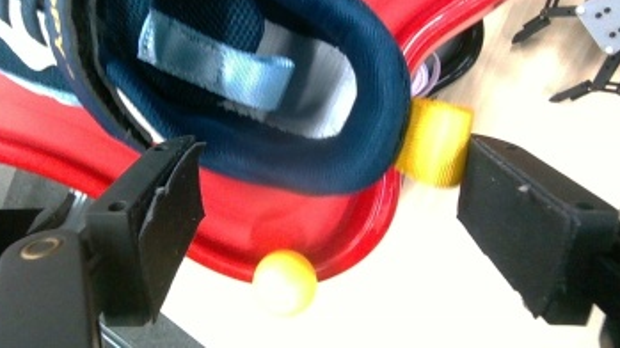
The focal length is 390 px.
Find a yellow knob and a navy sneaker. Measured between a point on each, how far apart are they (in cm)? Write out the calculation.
Yellow knob: pixel (283, 281), depth ≈ 18.1 cm
Navy sneaker: pixel (226, 55), depth ≈ 13.7 cm
Difference across the image ≈ 9.9 cm
Depth difference = 18.1 - 13.7 = 4.4 cm
Total distance = √(difference across the image² + depth difference²) = √(9.9² + 4.4²) = 10.8 cm
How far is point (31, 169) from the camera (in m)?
0.184
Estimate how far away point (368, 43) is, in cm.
10.8
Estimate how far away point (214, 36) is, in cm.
13.6
